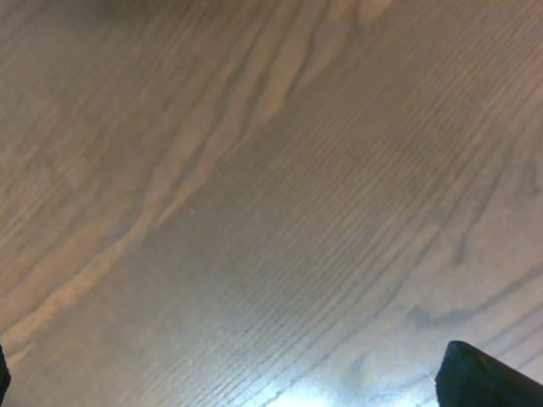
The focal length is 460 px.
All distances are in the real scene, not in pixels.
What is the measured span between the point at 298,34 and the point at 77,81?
181mm

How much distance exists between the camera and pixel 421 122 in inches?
14.25

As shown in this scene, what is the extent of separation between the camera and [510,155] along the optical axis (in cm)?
36.4

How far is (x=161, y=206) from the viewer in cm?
35.4

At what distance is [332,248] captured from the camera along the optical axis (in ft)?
1.177

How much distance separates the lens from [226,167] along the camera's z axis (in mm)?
356

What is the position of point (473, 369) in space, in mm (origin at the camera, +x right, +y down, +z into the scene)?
(36, 30, 86)

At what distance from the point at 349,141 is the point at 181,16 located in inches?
6.53

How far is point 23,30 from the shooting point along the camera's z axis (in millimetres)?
351

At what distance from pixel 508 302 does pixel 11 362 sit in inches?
15.56

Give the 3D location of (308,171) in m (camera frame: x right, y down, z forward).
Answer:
(0.027, -0.025, 0.358)

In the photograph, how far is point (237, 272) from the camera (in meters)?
0.356

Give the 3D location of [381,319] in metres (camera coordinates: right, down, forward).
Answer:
(0.083, 0.089, 0.359)

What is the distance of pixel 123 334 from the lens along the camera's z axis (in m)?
0.352

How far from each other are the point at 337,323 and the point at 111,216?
197 mm

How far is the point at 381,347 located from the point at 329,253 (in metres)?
0.082

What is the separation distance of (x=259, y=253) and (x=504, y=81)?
22.6 cm

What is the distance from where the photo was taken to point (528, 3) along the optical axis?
366 millimetres
